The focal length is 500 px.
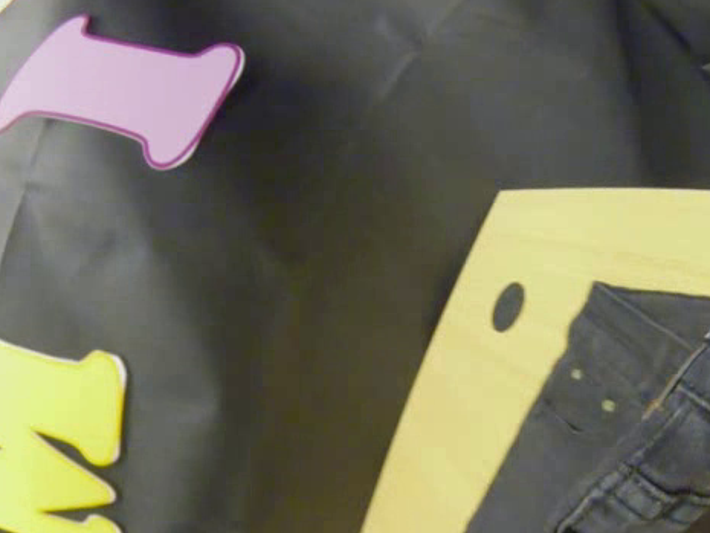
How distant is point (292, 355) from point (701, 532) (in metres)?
0.456

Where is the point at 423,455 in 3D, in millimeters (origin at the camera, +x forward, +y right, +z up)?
(515, 70, -242)

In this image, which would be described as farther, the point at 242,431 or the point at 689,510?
the point at 242,431

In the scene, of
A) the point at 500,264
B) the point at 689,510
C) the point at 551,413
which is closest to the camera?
the point at 689,510

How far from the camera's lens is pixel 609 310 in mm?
305

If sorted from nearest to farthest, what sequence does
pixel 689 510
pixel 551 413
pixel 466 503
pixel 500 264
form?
pixel 689 510 < pixel 551 413 < pixel 466 503 < pixel 500 264

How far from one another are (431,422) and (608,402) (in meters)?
0.286

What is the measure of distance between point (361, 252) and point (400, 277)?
0.197ft

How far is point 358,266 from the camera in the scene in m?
0.569

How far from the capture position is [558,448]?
29.4 cm

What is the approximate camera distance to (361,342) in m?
0.577

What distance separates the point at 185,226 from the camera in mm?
508

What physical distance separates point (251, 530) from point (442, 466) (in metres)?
0.299

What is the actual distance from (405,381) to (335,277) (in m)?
0.175

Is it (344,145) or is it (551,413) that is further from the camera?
(344,145)

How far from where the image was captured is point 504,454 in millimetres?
377

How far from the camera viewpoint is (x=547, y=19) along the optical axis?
21.27 inches

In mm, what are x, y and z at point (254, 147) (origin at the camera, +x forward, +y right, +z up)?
(527, -120, 150)

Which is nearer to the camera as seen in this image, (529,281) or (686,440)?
(686,440)

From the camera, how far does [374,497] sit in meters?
0.598

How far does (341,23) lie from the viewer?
0.532 metres

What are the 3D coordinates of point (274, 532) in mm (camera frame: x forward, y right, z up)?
(567, -139, -380)

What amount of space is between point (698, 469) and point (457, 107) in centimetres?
55.0
